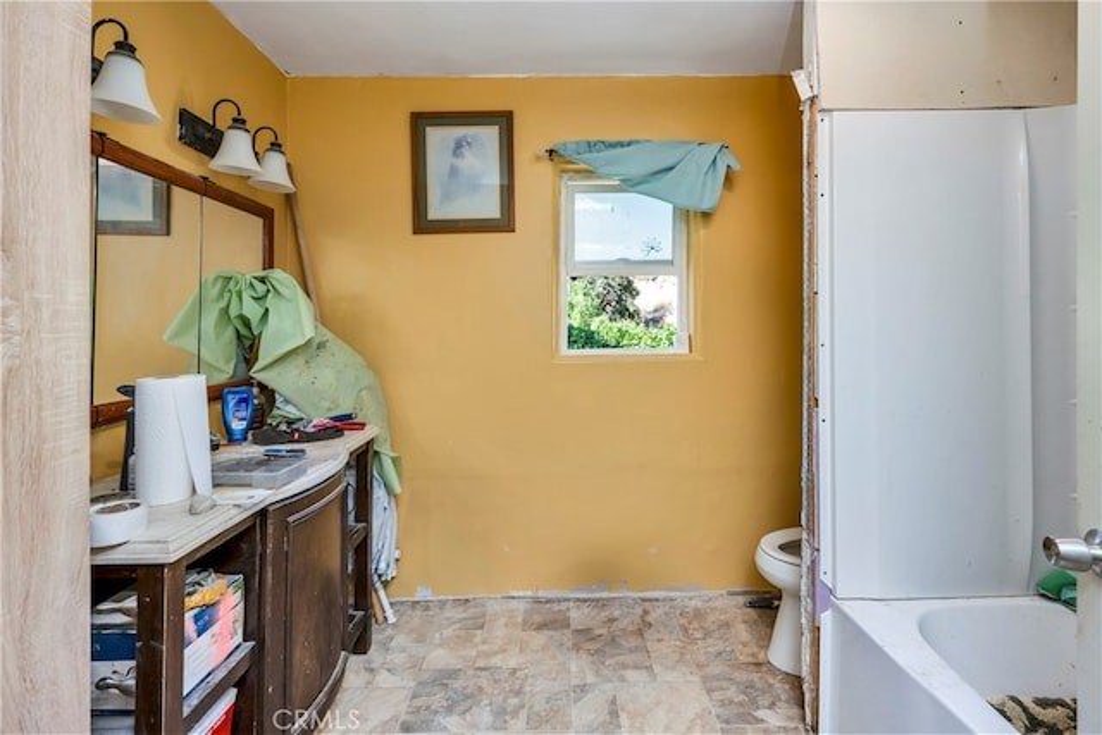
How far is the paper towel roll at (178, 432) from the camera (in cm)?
113.5
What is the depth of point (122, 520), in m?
0.945
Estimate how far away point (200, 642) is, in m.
1.079
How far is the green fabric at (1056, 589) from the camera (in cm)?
146.4
